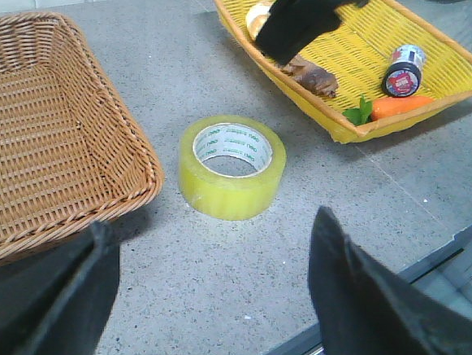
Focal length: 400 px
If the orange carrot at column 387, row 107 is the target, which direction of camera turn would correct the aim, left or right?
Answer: right
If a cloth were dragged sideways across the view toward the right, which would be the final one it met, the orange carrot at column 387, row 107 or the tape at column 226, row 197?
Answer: the orange carrot
